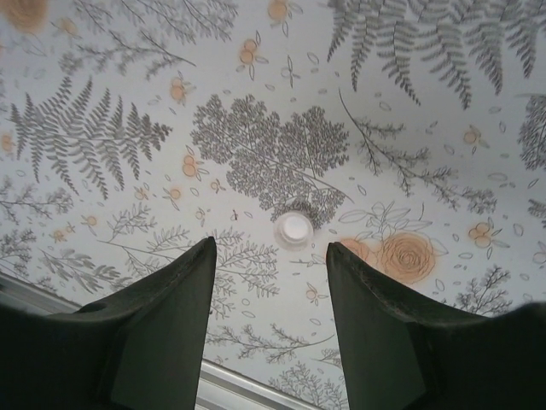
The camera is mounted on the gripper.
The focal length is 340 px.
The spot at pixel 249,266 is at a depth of 274 millimetres.
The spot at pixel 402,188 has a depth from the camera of 235 millimetres.
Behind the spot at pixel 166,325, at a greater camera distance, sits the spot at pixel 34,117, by 211 millimetres.
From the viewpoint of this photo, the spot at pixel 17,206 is 317 millimetres away.
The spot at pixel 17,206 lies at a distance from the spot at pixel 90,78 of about 147 millimetres.
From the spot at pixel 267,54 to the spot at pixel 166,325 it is 209 millimetres.
